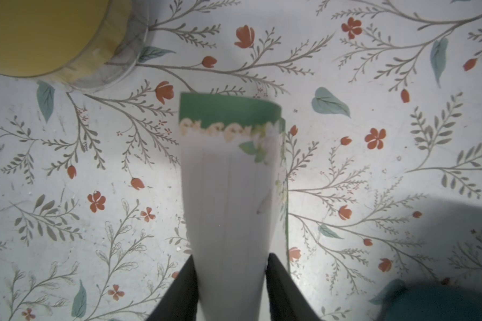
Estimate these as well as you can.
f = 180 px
> Give me the in-plane correction for aiming the gripper at the yellow cup @ (x=39, y=36). [inches] Roughly is fine. Don't use digits.
Three inches left, then four inches up.
> Along the viewing direction, how far away is the yellow cup @ (x=39, y=36), in inches? Roughly is fine. Don't use digits.
Three inches.
